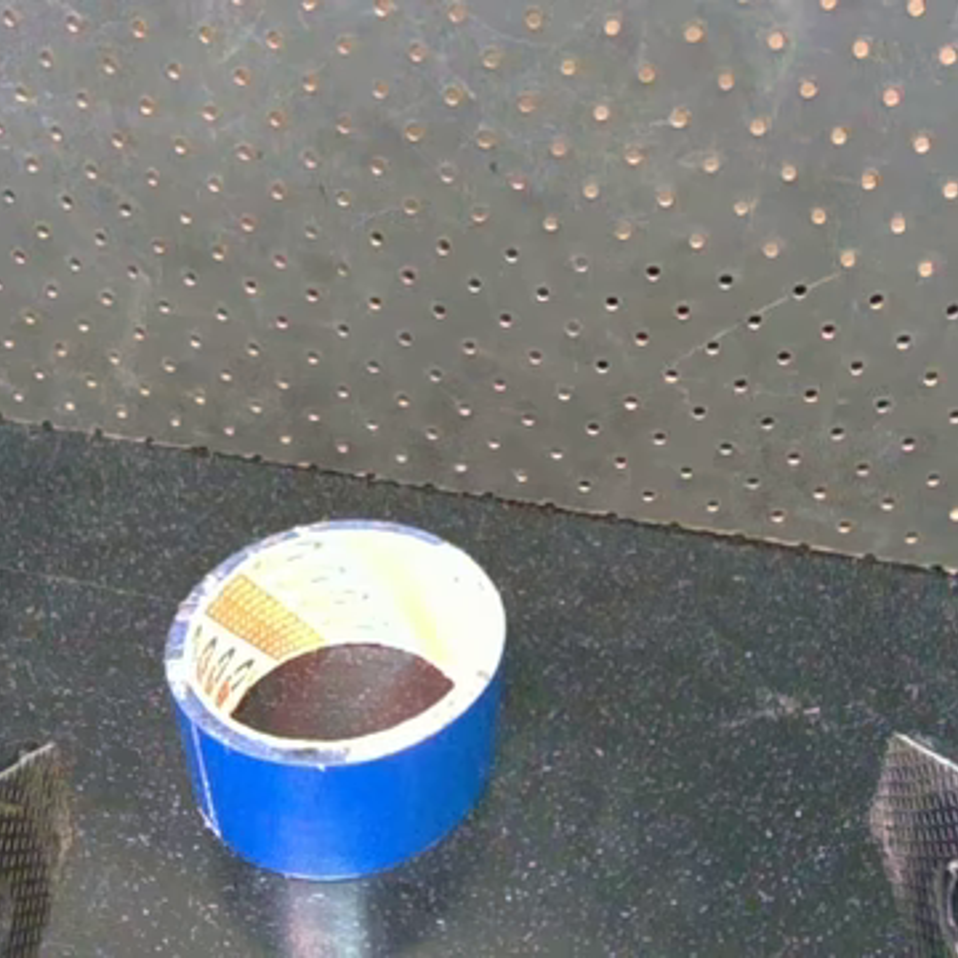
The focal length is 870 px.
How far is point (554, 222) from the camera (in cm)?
30.5
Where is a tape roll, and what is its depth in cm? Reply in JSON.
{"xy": [328, 807], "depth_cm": 20.8}
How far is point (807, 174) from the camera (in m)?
0.281
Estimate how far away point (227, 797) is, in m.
0.216
